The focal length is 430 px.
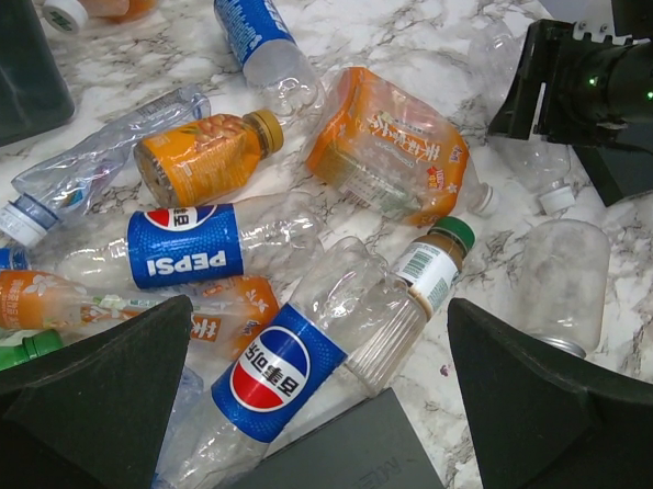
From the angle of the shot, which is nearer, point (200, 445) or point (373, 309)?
point (200, 445)

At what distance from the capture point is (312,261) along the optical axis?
14.85 inches

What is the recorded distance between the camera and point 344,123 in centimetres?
36.3

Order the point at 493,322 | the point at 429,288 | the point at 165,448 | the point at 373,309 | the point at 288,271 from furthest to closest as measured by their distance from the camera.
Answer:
1. the point at 288,271
2. the point at 429,288
3. the point at 373,309
4. the point at 165,448
5. the point at 493,322

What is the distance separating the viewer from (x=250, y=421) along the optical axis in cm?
25.8

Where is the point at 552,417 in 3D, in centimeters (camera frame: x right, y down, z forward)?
(4.1, 3.1, 7.6)

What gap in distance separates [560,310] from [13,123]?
460 mm

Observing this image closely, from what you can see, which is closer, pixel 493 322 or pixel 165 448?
pixel 493 322

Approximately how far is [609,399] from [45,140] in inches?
16.89

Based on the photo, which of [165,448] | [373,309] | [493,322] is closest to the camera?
[493,322]

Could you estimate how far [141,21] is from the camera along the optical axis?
0.44 metres

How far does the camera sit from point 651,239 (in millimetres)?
483

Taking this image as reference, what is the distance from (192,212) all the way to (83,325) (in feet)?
0.34

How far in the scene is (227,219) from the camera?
1.043ft

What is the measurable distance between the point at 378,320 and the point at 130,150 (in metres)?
0.22

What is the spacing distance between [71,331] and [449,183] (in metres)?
0.31

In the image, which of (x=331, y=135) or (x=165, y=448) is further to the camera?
(x=331, y=135)

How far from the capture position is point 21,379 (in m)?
0.08

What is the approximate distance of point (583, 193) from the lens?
485 millimetres

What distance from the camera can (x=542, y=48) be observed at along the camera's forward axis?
1.197ft

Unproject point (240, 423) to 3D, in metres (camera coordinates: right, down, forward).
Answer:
(-0.051, 0.108, 0.257)

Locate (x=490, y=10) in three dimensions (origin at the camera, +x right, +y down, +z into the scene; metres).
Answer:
(0.218, -0.313, 0.569)

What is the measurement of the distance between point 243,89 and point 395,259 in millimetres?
227
